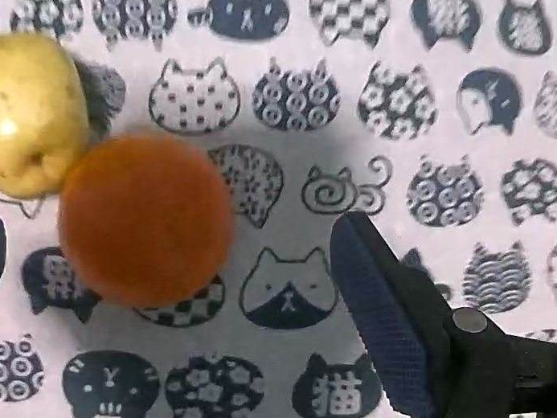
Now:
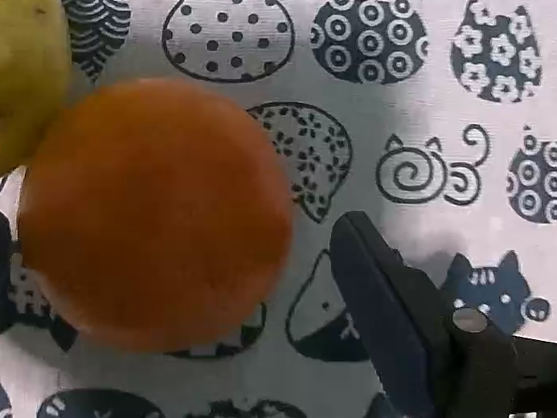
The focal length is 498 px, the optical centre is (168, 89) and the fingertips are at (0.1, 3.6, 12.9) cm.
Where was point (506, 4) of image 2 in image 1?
[404, 66]
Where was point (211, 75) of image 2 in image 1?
[183, 129]
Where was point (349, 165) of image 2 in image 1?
[281, 189]
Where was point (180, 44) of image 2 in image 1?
[161, 109]
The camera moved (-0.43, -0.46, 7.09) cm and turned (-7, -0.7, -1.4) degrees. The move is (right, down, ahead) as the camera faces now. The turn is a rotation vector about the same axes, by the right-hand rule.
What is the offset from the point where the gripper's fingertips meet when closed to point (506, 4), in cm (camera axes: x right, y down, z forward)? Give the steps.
Same point in image 1: (404, 66)
Lens distortion: too large to triangulate
Estimated depth ≈ 14.8 cm
Right of the camera ≈ 12.3 cm
Down from the camera ≈ -3.1 cm
From the fingertips = (right, down, depth) − fingertips = (12.3, -3.1, 14.8) − (0.1, 3.6, 12.9) = (12.2, -6.7, 1.9) cm
Is that point where the fingertips would close? no
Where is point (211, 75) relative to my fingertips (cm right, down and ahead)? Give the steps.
Same point in image 1: (183, 129)
Lens distortion: small
Without the rotation = (183, 129) rotated by (7, 0.7, 1.4) degrees = (189, 68)
Disparity in x = 189 − 211 = -22 px
Pixels from centre = 189 − 168 = 21 px
Depth = (focal length × move right − pixels from centre × move ahead) / disparity = (498 × (-0.43) − 21 × 7.09) / (-22) = (-214.14 − 148.89) / (-22) = -363.03 / (-22) = 16.5 cm
Right of the camera = (x − centre x) × depth / focal length = (211 − 168) × 16.5 / 498 = 1.4 cm
Down from the camera = (y − centre y) × depth / focal length = (75 − 89) × 16.5 / 498 = -0.5 cm
From the fingertips = (right, down, depth) − fingertips = (1.4, -0.5, 16.5) − (0.1, 3.6, 12.9) = (1.3, -4.1, 3.6) cm
Is that point where the fingertips would close? no
